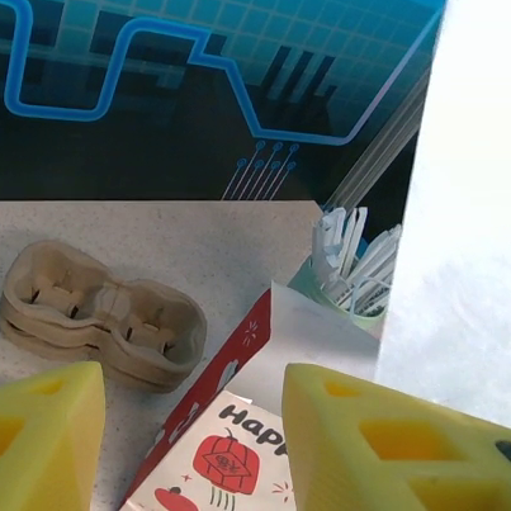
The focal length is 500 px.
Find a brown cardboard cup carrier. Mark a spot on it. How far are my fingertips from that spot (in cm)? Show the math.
Where the fingertips would meet: at (193, 387), depth ≈ 9.3 cm
Brown cardboard cup carrier: at (61, 285), depth ≈ 54.8 cm
Forward = object depth - fingertip depth = 54.8 - 9.3 = 45.5 cm
Right of the fingertips ≈ -14.0 cm
Down from the fingertips ≈ 5.4 cm
Total distance = sqrt(forward^2 + right^2 + down^2) = sqrt(45.5^2 + (-14.0)^2 + 5.4^2) = 47.9 cm
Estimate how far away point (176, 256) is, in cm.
73.4
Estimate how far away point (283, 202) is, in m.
0.947
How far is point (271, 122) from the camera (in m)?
0.783
